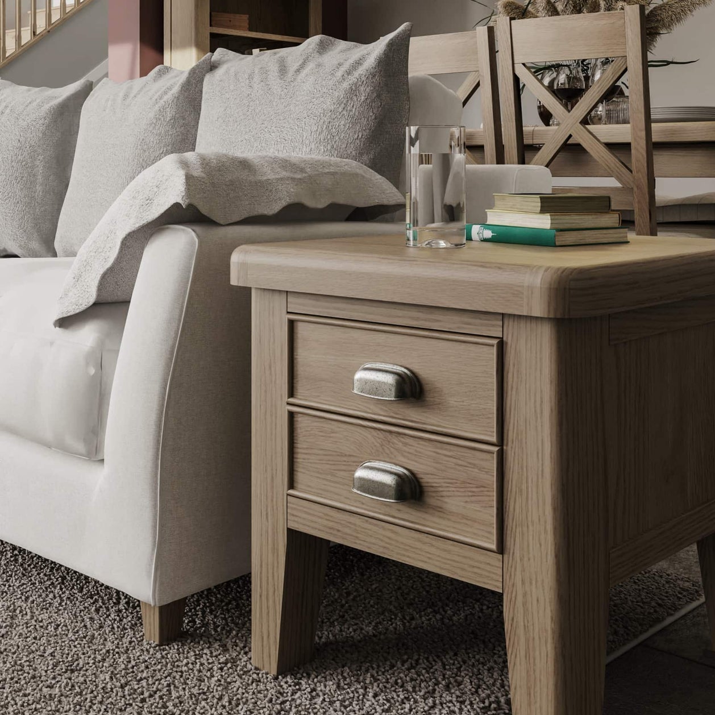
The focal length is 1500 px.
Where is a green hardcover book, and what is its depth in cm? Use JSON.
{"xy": [544, 236], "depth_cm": 189.3}
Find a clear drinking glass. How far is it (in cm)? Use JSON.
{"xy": [435, 186], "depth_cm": 192.8}
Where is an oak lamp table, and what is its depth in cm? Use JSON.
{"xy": [515, 445], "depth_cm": 168.4}
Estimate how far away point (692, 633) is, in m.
2.105
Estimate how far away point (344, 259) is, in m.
1.800
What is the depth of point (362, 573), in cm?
232.6
